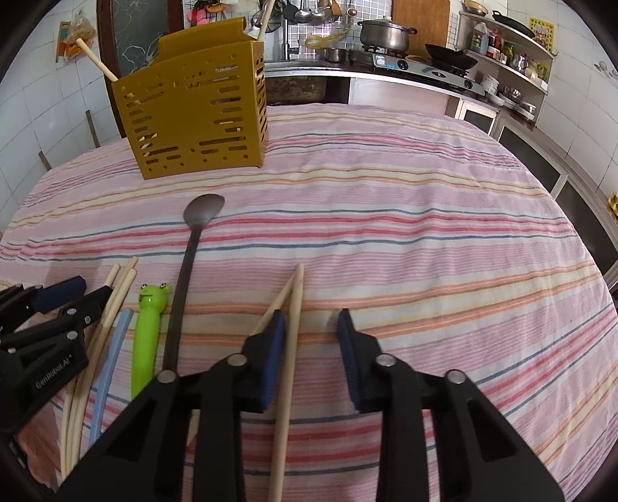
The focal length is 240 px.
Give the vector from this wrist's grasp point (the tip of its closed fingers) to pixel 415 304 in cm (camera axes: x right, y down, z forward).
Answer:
(6.2, -0.6, 0.1)

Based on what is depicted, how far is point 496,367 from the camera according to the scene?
0.099m

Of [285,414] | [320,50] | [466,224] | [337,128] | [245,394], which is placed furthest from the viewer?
[320,50]

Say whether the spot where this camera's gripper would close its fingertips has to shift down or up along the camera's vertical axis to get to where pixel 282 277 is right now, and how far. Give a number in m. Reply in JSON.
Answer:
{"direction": "up", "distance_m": 0.022}

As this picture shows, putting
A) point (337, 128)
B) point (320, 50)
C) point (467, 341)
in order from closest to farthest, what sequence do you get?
1. point (467, 341)
2. point (337, 128)
3. point (320, 50)

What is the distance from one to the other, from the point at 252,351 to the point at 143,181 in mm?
250

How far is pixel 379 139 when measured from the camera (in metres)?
0.258

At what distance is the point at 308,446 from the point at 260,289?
0.091 metres

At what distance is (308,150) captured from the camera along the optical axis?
0.792 ft

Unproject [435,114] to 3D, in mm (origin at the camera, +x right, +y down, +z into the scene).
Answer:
(242, -269, 356)

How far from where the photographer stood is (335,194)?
0.623 feet

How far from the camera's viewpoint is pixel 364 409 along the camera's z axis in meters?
0.064

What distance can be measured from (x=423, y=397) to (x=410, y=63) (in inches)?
47.14

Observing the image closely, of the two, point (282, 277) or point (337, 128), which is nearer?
point (282, 277)

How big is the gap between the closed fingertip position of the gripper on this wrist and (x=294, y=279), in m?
0.026

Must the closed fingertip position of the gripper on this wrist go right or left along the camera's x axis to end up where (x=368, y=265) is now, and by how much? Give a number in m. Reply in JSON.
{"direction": "right", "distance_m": 0.036}

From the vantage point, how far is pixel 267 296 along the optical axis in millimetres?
134

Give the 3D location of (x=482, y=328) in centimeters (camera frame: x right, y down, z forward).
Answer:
(10.9, 4.8, 11.7)

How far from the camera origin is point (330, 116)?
0.297 meters

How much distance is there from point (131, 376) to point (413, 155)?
1.051 ft

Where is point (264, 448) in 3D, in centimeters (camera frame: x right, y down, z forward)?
(-2.1, 9.1, 8.2)

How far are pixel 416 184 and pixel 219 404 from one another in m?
0.225

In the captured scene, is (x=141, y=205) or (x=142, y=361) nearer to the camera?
(x=142, y=361)

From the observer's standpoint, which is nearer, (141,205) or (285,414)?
(285,414)

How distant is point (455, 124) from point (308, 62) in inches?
37.21

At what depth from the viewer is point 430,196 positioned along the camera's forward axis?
193 millimetres

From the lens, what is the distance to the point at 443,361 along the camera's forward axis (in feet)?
0.353
